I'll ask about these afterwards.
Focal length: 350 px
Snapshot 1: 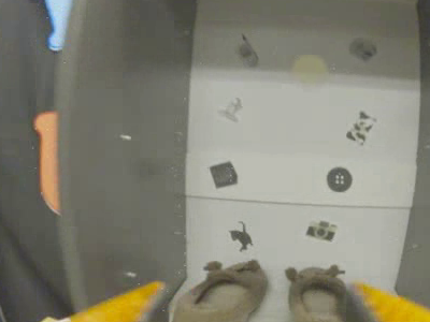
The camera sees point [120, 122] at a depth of thirty-two centimetres.
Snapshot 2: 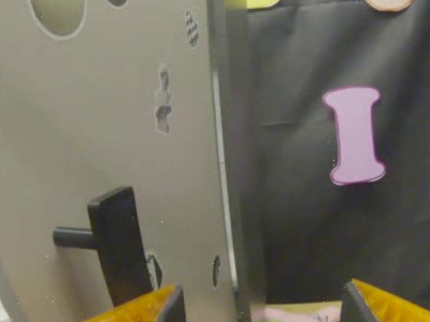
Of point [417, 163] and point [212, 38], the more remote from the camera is point [417, 163].
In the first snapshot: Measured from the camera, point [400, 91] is forty-five centimetres away.
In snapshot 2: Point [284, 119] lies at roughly ninety-seven centimetres from the camera.
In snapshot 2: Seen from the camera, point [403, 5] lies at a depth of eighty-one centimetres.
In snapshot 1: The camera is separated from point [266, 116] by fifty centimetres.
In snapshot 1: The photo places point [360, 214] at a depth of forty-nine centimetres.
